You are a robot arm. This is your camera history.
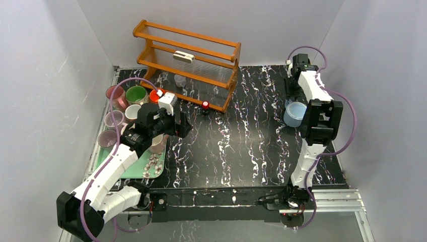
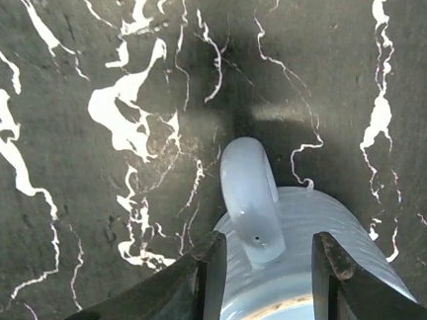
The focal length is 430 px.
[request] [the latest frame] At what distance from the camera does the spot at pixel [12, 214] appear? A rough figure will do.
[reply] 23 cm.
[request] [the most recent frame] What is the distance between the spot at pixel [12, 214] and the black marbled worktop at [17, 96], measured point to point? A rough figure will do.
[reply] 6 cm.
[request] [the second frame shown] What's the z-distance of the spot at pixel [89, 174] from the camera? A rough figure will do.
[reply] 22 cm.
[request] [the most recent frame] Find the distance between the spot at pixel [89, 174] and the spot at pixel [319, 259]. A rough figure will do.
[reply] 14 cm.
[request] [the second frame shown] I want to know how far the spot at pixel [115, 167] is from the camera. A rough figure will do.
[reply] 22 cm.
